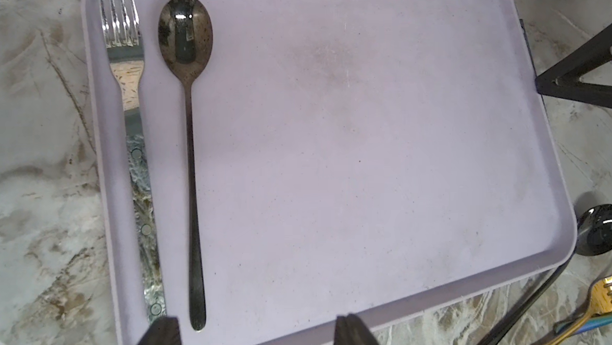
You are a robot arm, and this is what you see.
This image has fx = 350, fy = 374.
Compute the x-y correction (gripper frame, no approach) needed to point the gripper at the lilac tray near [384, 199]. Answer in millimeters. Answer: right 94, down 80
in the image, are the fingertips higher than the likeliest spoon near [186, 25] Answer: no
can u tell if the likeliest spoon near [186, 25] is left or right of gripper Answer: left
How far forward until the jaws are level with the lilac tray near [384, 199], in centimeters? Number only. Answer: 15.8
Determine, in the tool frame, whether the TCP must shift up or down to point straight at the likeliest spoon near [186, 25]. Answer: up
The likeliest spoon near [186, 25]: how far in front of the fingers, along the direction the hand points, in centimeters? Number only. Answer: 18.3
